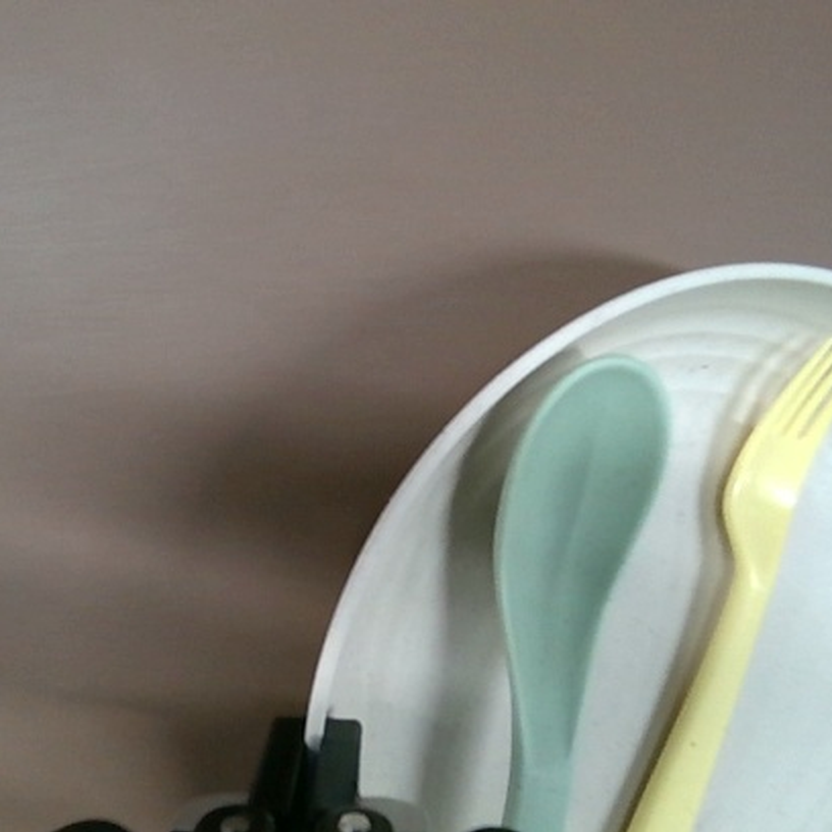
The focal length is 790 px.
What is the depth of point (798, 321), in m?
0.17
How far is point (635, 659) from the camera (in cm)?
19.1
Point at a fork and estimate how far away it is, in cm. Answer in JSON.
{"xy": [775, 457], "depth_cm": 18.2}
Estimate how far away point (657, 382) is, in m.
0.17
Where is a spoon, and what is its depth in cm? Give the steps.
Pixel: (582, 484)
Endpoints: (512, 734), (616, 354)
Apparent span = sqrt((616 - 512)^2 + (734 - 354)^2) = 394 px
True span: about 8.3 cm
Depth = focal length * true span / apparent span = 790 * 8.3 / 394 = 16.6 cm
